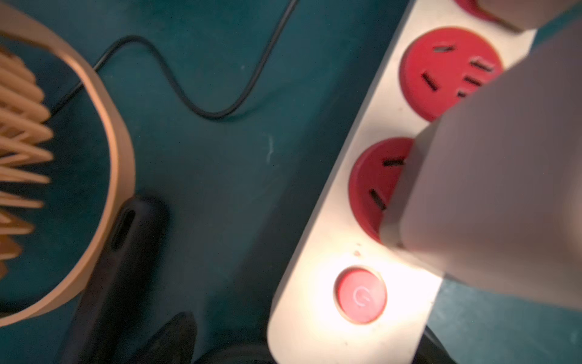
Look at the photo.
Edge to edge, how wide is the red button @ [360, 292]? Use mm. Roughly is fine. 16 millimeters
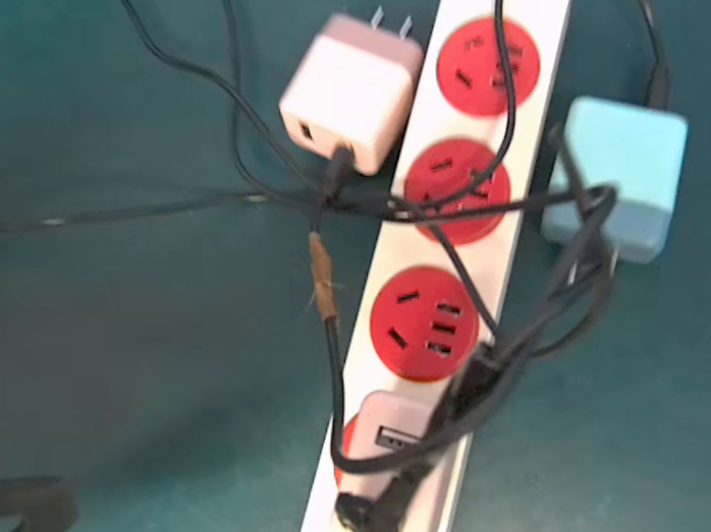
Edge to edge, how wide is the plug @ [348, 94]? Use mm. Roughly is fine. 47 millimeters
